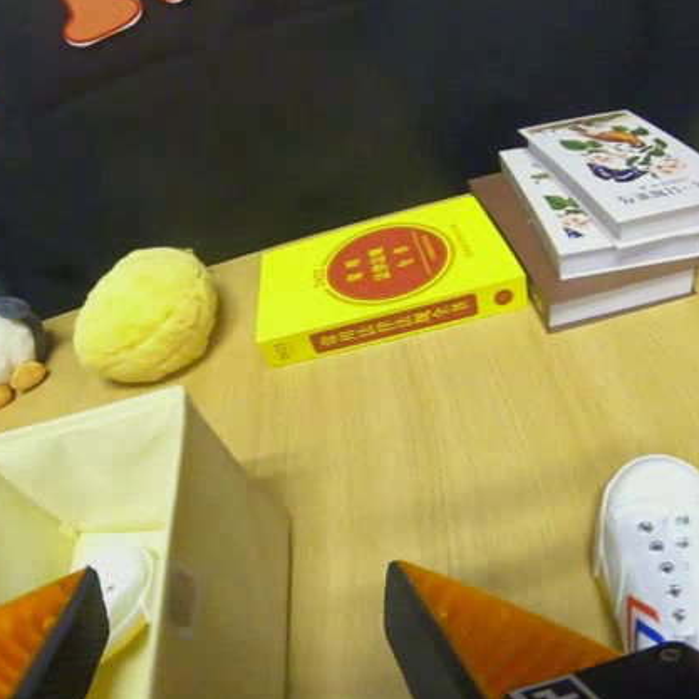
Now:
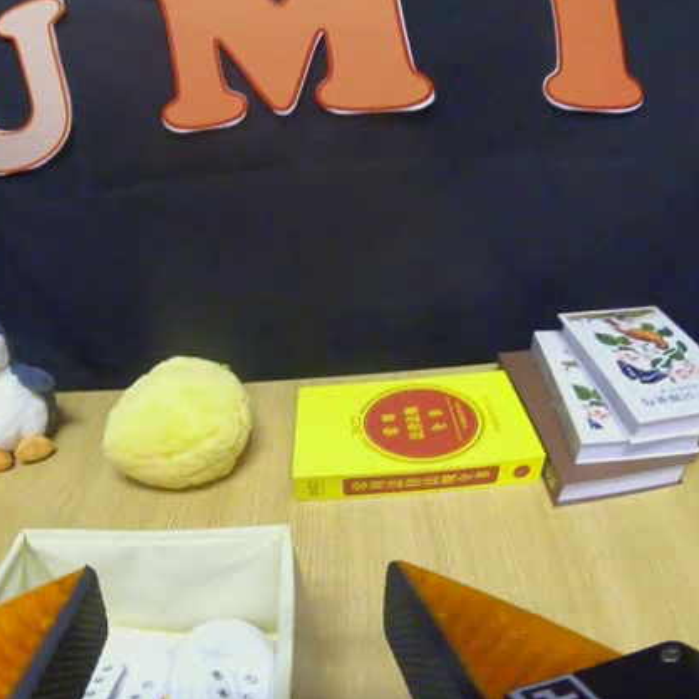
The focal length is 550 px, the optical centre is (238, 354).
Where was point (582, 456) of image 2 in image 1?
[566, 270]
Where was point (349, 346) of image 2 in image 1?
[315, 204]
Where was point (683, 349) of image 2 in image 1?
[662, 145]
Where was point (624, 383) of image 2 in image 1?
[598, 184]
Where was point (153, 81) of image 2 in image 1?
[45, 9]
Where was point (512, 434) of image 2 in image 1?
[485, 258]
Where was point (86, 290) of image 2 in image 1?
[53, 217]
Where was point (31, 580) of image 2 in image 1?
out of view
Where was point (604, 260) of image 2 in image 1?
[559, 73]
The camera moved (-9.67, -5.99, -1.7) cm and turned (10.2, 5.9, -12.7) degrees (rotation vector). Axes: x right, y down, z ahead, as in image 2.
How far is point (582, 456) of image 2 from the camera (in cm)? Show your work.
Match in image 1: (566, 270)
Lens distortion: too large to triangulate
Depth ≈ 44.7 cm
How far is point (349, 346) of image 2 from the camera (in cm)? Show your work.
Match in image 1: (315, 204)
Lens distortion: too large to triangulate
Depth ≈ 81.9 cm
